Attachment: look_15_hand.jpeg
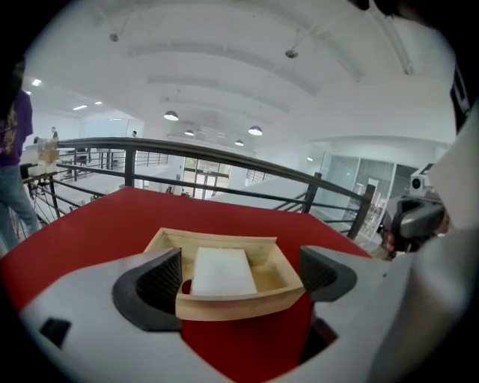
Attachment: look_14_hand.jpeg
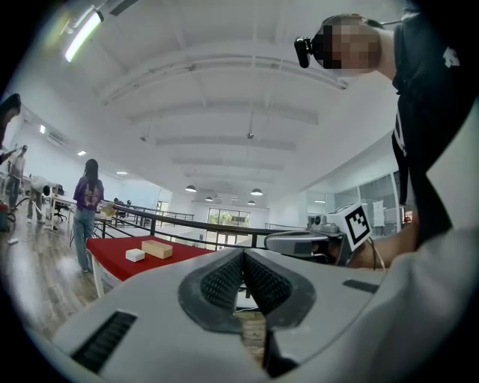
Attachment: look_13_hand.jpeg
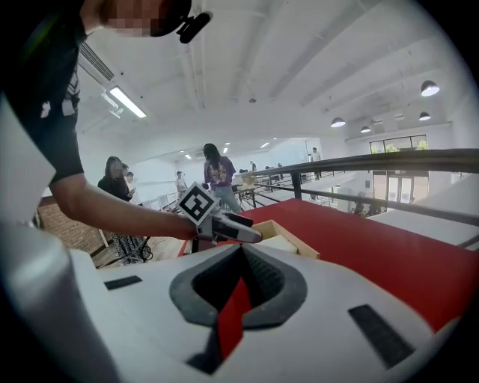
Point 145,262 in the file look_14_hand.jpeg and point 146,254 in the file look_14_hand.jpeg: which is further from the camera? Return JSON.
{"answer": "point 146,254 in the file look_14_hand.jpeg"}
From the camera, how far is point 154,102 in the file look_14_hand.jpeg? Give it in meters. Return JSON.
{"answer_m": 2.02}
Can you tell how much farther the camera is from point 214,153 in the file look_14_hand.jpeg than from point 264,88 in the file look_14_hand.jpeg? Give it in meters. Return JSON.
{"answer_m": 2.61}
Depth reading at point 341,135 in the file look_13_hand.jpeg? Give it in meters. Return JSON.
{"answer_m": 4.47}
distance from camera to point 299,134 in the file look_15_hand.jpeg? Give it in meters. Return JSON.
{"answer_m": 3.26}
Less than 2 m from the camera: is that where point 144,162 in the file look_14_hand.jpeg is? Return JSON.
{"answer": false}
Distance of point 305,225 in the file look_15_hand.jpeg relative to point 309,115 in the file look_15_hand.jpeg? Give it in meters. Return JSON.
{"answer_m": 3.85}
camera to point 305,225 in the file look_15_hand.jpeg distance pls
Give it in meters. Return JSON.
{"answer_m": 0.53}
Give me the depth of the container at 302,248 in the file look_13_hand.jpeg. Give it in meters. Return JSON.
{"answer_m": 0.24}
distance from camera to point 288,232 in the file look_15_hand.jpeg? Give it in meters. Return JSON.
{"answer_m": 0.44}
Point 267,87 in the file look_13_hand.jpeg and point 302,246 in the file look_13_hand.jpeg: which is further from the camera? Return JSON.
{"answer": "point 267,87 in the file look_13_hand.jpeg"}
